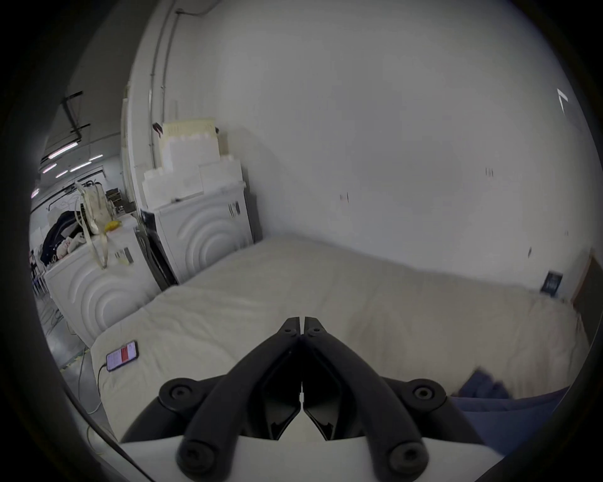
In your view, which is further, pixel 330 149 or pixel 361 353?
pixel 330 149

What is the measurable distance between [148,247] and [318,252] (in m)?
0.844

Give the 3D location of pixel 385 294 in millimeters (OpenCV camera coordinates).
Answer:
(292, 184, 560)

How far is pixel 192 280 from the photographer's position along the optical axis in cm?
66.9

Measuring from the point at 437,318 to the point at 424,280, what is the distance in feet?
0.686

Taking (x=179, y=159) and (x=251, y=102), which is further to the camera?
(x=251, y=102)

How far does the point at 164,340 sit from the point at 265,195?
967 millimetres

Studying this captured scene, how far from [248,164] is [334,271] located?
0.895 m

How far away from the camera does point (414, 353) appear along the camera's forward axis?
1.106ft

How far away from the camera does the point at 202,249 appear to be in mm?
853

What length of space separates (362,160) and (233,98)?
1.027 meters

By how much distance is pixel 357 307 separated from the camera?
1.707ft

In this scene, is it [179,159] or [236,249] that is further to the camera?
[236,249]

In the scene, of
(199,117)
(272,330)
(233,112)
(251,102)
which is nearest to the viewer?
(272,330)

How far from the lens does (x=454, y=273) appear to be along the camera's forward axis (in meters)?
0.603

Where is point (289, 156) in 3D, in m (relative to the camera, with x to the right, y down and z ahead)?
(-0.067, -0.461, 0.896)

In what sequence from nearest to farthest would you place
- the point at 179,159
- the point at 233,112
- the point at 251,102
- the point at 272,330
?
1. the point at 272,330
2. the point at 179,159
3. the point at 251,102
4. the point at 233,112

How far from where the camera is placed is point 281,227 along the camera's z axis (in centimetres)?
114.1

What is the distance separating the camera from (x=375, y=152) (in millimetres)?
648

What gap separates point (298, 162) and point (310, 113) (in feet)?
0.868

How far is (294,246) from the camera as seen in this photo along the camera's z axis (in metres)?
0.927

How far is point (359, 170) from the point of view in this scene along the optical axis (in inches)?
28.40

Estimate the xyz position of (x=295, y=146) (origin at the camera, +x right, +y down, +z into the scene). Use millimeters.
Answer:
(-33, -500, 849)
